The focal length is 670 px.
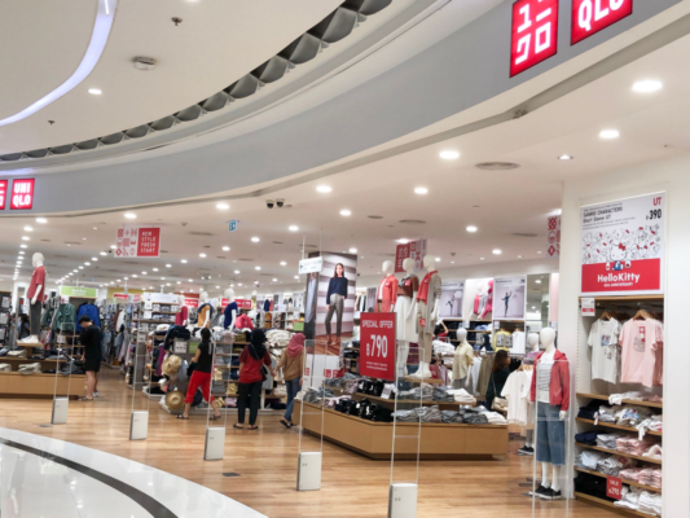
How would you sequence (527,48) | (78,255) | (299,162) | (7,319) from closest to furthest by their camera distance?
(527,48) < (299,162) < (7,319) < (78,255)

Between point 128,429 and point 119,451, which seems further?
point 128,429

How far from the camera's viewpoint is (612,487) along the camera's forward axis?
659 centimetres

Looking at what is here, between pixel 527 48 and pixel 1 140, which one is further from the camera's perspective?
pixel 1 140

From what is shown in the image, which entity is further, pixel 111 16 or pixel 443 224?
pixel 443 224

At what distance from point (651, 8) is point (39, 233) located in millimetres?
13536

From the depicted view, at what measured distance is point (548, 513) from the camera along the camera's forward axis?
19.4 ft

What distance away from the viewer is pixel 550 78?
13.1 feet

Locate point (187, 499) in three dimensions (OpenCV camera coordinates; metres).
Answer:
(-1.34, 2.04, 5.70)

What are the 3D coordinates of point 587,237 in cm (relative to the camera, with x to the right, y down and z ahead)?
(255, -23, 713)

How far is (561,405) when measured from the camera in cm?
675

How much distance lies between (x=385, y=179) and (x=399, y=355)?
1.91 metres

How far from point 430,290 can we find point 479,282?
7.19m

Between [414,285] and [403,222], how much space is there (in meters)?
1.45

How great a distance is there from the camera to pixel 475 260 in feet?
51.9

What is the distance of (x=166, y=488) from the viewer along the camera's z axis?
19.8 feet

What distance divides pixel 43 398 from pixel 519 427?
8870mm

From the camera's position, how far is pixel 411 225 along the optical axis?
1149cm

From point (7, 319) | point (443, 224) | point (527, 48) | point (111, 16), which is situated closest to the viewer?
point (527, 48)

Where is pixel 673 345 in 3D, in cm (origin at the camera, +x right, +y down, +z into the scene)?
(298, 78, 614)

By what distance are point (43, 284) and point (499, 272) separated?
9.96 meters

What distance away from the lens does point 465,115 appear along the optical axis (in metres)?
4.74

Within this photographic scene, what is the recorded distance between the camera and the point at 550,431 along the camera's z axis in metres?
5.86
